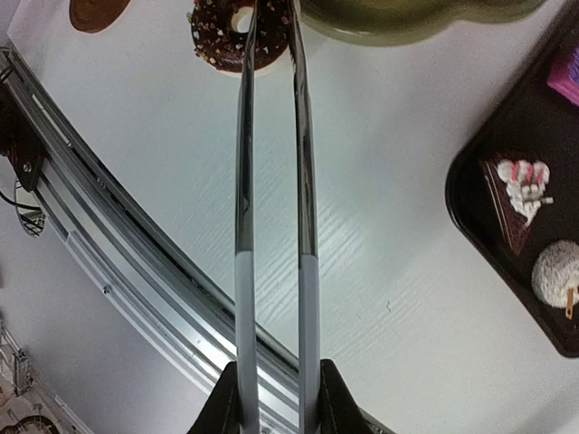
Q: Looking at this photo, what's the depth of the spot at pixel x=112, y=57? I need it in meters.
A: roughly 0.264 metres
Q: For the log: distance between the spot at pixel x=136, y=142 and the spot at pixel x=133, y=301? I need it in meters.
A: roughly 0.169 metres
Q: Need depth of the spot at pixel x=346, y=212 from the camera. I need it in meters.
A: roughly 0.235 metres
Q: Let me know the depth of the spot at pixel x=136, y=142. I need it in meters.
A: roughly 0.276 metres
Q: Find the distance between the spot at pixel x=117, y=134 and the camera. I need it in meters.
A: roughly 0.281 metres
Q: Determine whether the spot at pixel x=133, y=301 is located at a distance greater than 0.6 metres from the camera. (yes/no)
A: no
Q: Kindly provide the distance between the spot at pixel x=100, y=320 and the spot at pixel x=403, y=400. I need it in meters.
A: roughly 0.366 metres
